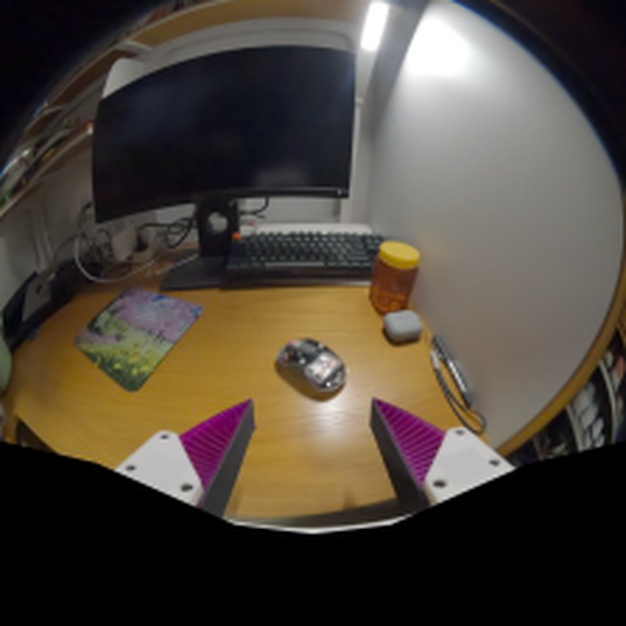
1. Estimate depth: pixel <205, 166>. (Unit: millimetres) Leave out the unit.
348
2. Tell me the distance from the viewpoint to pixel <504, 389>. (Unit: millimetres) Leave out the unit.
231
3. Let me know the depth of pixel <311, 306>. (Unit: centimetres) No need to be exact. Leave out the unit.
45
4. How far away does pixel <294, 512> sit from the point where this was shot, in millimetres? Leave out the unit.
186
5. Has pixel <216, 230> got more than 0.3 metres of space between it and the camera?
yes
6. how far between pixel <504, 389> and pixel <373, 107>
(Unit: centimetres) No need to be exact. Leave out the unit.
73
